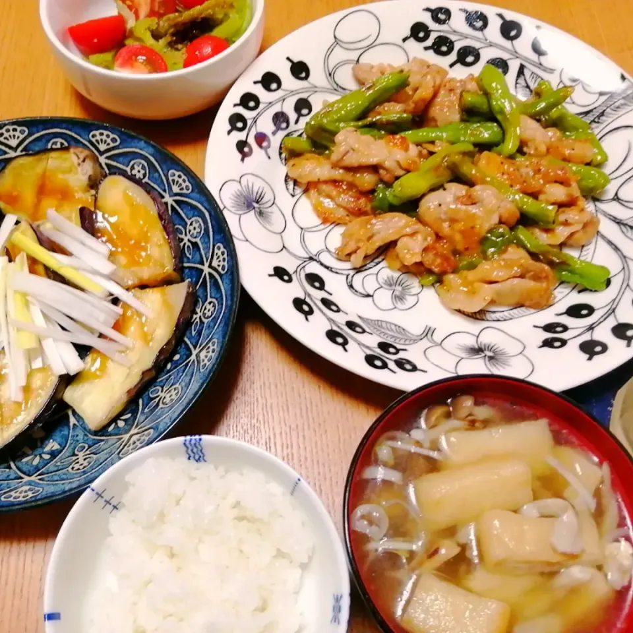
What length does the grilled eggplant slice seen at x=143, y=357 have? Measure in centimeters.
7.2 cm.
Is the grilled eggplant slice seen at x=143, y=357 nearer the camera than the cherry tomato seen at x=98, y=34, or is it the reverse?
The grilled eggplant slice.
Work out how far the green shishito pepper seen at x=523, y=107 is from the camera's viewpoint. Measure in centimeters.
46.4 cm.
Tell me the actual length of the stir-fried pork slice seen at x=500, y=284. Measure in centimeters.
5.3 cm.
